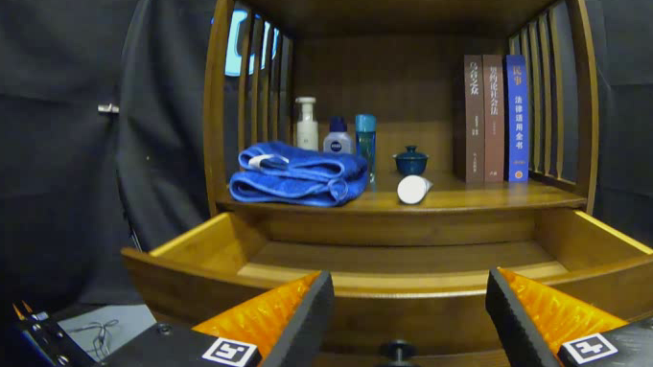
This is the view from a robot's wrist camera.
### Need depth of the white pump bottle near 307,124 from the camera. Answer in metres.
Roughly 0.61 metres

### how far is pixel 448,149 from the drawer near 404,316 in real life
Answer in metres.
Roughly 0.59 metres

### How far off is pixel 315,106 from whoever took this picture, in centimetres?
Roughly 73 centimetres

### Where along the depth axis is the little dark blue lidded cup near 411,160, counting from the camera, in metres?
Roughly 0.59 metres

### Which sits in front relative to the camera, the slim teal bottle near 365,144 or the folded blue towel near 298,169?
The folded blue towel

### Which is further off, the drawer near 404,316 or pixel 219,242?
Pixel 219,242

